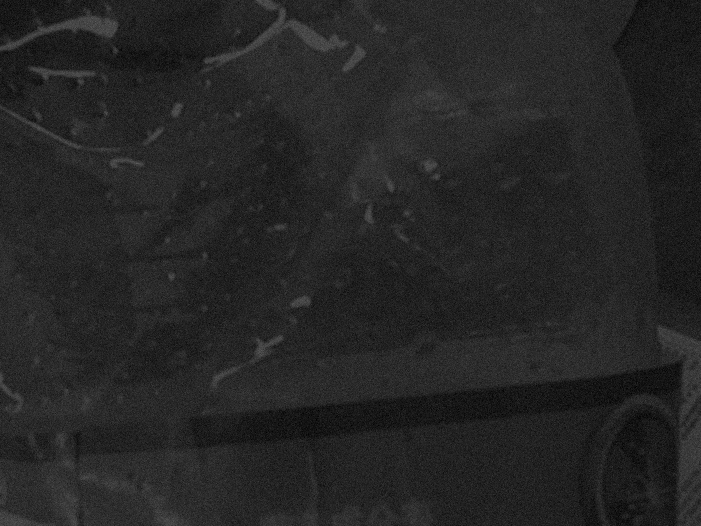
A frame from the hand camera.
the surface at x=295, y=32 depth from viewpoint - 7.0cm.
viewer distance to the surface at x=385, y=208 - 6.5cm.
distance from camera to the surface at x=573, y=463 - 5.6cm.
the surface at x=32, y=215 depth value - 7.1cm.
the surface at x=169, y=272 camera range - 6.8cm.
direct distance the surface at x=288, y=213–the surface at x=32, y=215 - 2.2cm.
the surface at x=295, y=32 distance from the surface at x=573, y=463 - 4.0cm.
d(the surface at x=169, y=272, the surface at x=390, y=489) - 2.6cm.
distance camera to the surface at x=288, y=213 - 6.7cm.
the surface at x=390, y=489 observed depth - 5.4cm.
